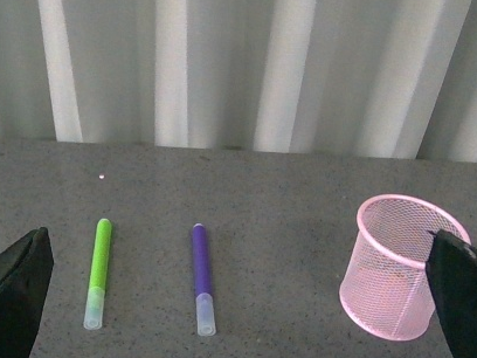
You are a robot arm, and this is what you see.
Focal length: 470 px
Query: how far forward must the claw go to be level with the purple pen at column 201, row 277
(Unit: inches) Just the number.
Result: 9.9
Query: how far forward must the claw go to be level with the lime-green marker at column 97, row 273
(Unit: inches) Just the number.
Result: 9.9
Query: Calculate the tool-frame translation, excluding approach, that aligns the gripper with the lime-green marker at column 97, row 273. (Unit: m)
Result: left: 0.100, down: 0.256
